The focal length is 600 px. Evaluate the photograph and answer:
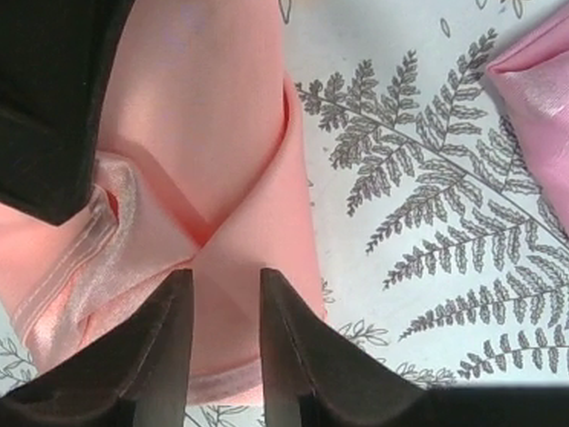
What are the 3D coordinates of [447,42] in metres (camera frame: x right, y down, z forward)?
(0.043, -0.045, 0.163)

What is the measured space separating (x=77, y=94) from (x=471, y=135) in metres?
0.11

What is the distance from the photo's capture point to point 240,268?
164 millimetres

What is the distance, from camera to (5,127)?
0.12 m

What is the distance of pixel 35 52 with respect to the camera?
0.12m

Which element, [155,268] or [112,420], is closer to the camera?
[112,420]

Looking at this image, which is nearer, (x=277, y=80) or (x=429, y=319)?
(x=277, y=80)

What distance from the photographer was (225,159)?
16.1cm

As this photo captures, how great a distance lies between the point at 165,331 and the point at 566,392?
79 mm

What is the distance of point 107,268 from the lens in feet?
0.54

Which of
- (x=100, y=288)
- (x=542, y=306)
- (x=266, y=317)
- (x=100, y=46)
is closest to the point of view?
(x=100, y=46)

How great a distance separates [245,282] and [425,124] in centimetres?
6.6

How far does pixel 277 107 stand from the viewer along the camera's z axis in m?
0.16

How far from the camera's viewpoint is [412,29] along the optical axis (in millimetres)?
162

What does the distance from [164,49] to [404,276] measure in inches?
3.76

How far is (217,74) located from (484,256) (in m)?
0.09

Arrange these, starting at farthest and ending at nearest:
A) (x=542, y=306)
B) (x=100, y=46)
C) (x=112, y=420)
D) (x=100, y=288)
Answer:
(x=542, y=306)
(x=100, y=288)
(x=100, y=46)
(x=112, y=420)

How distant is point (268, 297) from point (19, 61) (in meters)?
0.07

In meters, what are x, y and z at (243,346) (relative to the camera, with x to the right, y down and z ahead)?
(-0.012, 0.038, 0.173)

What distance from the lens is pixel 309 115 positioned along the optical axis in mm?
169

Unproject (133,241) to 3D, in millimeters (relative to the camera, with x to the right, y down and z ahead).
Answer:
(-42, 8, 164)

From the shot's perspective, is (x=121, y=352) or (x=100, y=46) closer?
(x=121, y=352)

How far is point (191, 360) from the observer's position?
0.569 ft
